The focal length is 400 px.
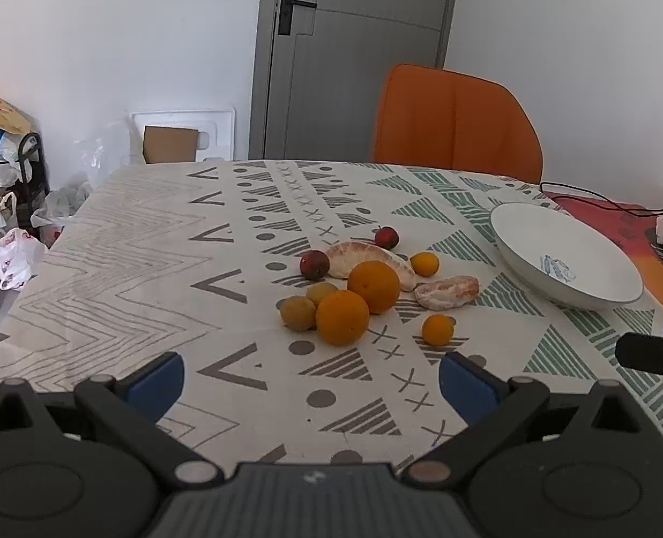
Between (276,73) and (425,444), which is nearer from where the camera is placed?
(425,444)

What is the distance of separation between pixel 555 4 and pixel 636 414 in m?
1.444

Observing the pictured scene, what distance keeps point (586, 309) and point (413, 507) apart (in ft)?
1.219

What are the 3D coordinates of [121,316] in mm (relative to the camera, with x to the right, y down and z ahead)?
(-156, 36, 267)

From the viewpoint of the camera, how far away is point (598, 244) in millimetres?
432

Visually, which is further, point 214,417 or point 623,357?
point 214,417

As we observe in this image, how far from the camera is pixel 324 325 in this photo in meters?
0.270

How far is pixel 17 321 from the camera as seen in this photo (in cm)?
23.7

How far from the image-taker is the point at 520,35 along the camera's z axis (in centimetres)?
116.3

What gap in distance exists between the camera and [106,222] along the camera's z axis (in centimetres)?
37.5

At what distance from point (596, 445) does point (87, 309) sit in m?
0.316

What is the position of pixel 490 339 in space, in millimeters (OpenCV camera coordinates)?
(131, 58, 307)

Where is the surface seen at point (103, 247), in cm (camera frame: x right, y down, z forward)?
(-21.7, -2.0, 33.7)

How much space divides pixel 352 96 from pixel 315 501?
5.947 feet

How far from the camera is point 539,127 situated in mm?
1168

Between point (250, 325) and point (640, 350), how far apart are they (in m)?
0.254

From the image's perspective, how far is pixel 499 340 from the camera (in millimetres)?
307

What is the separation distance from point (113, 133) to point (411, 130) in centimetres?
119.1

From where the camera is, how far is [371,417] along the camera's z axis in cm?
23.4

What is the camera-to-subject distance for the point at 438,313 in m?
0.328

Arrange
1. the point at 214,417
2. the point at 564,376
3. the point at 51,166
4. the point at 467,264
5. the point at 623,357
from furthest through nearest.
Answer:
the point at 51,166, the point at 467,264, the point at 564,376, the point at 214,417, the point at 623,357

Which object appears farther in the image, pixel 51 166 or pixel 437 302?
pixel 51 166

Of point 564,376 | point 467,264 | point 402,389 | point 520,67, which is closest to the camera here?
point 402,389
